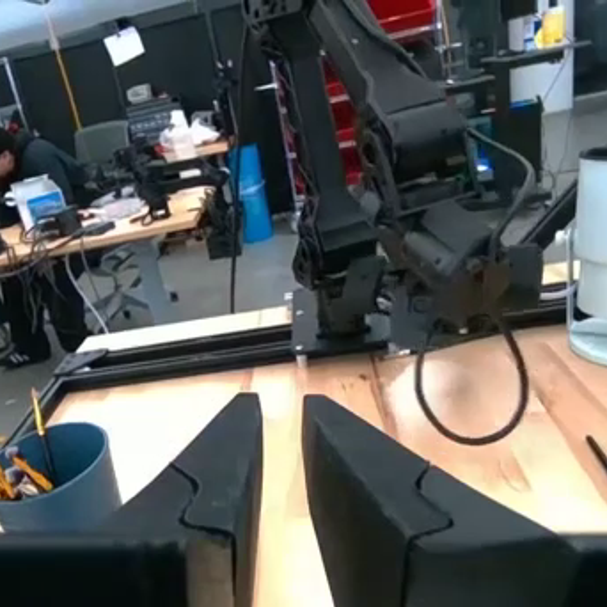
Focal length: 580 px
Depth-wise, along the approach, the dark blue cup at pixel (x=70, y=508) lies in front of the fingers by 0.19 m.
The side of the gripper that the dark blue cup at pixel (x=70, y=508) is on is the left.
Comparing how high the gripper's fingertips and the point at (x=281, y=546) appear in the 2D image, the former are higher.
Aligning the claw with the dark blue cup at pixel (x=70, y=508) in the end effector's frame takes 0.11 m to the left and 0.17 m down.
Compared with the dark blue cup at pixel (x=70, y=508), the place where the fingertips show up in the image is higher.
